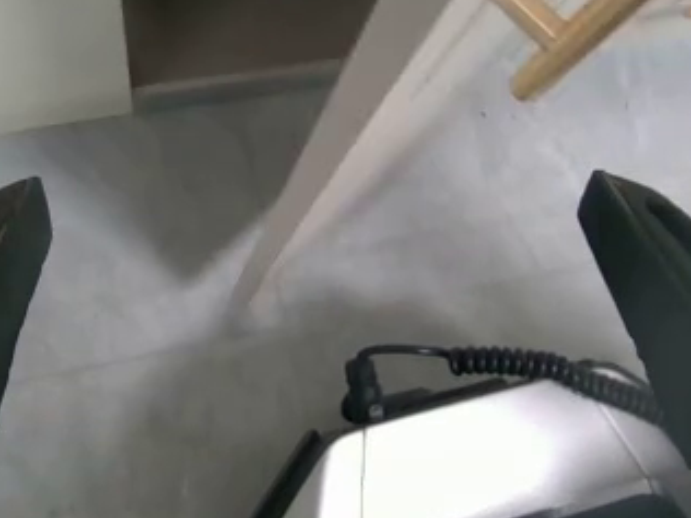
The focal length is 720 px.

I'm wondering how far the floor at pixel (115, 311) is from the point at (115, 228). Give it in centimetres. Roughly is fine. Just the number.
9
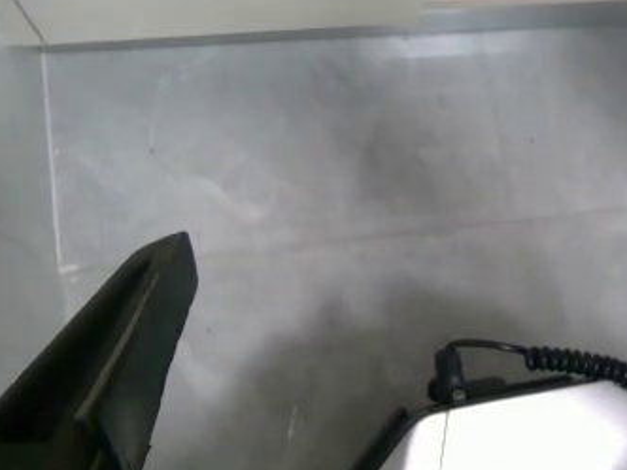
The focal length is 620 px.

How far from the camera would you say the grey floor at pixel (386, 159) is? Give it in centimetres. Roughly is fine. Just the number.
80
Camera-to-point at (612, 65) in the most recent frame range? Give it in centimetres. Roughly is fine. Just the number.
85
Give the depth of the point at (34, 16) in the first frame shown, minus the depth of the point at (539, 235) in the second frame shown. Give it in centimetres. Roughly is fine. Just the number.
-30
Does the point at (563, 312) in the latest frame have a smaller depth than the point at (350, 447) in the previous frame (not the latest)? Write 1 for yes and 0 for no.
0
